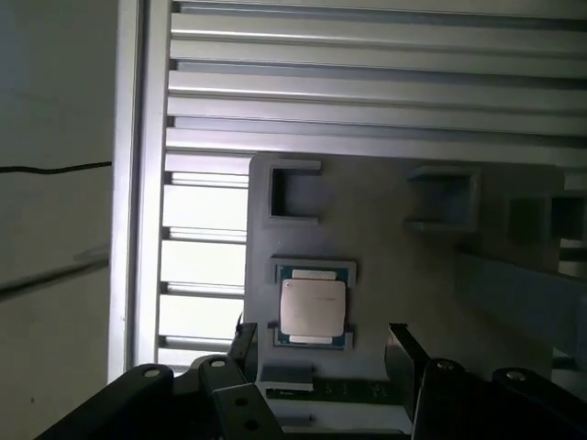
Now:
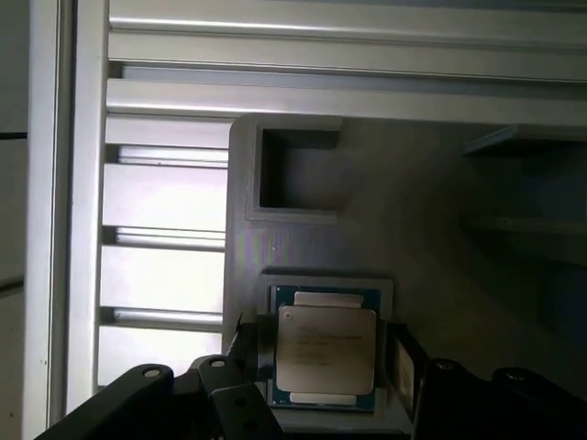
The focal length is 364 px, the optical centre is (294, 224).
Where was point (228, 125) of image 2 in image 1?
[248, 159]
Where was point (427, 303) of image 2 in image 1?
[381, 278]
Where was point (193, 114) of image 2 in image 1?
[224, 151]
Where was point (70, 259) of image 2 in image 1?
[140, 249]
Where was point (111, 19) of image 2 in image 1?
[169, 88]
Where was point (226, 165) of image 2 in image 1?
[246, 186]
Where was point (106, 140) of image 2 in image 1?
[165, 169]
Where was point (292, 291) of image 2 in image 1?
[290, 269]
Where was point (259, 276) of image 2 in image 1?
[269, 259]
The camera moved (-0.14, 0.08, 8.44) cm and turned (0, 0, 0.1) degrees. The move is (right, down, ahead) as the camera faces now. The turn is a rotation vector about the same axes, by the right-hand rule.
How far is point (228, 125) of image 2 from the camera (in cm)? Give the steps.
In image 1: (248, 159)
Lens distortion: small
Corrected for the turn = (248, 159) rotated by (0, 0, -0.1) degrees = (248, 159)
Shift in y = 159 - 125 = 34 px
Pixels from centre = 159 - 224 = -65 px
Depth = (focal length * move down - pixels from centre * move ahead) / shift = (364 * 0.08 - (-65) * 8.44) / 34 = (29.12 - (-548.6)) / 34 = 577.72 / 34 = 17.0 cm
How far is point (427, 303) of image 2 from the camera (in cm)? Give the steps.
In image 1: (381, 278)
Lens distortion: small
Corrected for the turn = (381, 278) rotated by (0, 0, -0.1) degrees = (381, 278)
Shift in x = 381 - 427 = -46 px
Pixels from centre = 381 - 294 = 87 px
Depth = (focal length * move right - pixels from centre * move ahead) / shift = (364 * (-0.14) - 87 * 8.44) / (-46) = (-50.96 - 734.28) / (-46) = -785.24 / (-46) = 17.1 cm
